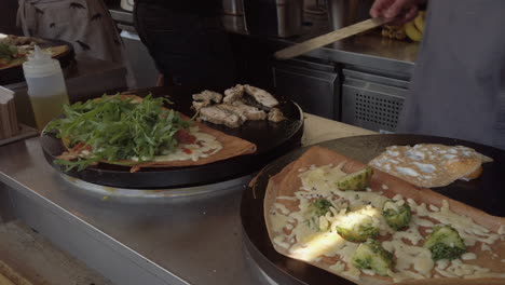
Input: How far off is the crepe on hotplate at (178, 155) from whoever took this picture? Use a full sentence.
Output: From where the picture was taken, the crepe on hotplate at (178, 155) is about 141.9 cm away.
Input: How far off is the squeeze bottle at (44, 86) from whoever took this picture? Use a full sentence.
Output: From where the picture was taken, the squeeze bottle at (44, 86) is about 163.8 cm away.
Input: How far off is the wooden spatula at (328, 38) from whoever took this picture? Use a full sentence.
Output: From where the picture was taken, the wooden spatula at (328, 38) is about 165.9 cm away.
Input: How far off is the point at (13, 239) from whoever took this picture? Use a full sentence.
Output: From where the picture was taken, the point at (13, 239) is about 156.4 cm away.
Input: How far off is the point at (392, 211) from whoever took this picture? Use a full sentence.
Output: From where the picture was taken, the point at (392, 211) is about 121.8 cm away.
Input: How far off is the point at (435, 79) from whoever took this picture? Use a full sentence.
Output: From where the picture was taken, the point at (435, 79) is about 169.2 cm away.
